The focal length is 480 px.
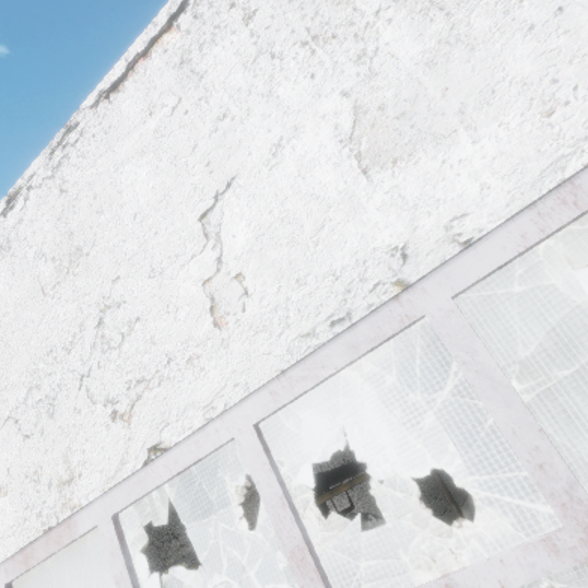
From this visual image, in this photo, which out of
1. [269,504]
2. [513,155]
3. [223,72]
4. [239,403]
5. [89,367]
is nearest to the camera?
[513,155]

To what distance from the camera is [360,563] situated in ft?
45.5

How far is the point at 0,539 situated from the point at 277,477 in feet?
8.41

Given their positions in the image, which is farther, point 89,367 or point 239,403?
point 89,367

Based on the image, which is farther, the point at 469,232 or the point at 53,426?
the point at 53,426

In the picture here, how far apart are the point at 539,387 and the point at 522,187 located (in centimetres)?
623

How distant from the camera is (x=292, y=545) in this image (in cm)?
249

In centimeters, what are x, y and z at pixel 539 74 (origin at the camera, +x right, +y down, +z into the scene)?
(110, -98, 223)

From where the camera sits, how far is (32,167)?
4.11 metres

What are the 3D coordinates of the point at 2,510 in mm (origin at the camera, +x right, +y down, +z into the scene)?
(-2290, 1698, 3644)

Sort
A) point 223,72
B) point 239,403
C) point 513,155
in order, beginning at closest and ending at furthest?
1. point 513,155
2. point 239,403
3. point 223,72

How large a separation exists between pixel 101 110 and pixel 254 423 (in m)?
2.72

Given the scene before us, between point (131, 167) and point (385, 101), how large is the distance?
1894mm

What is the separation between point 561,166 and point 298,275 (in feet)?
4.37

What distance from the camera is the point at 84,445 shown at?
3302 millimetres

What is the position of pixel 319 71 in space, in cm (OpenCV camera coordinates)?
(14, -128, 282)

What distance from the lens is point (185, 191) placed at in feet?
10.5

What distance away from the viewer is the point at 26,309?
3867 millimetres

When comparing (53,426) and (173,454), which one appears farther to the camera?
(53,426)

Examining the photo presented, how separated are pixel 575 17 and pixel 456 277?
1.24 m

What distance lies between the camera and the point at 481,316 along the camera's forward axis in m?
14.0

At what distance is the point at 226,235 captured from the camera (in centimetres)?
297

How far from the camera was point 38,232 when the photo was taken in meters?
3.94
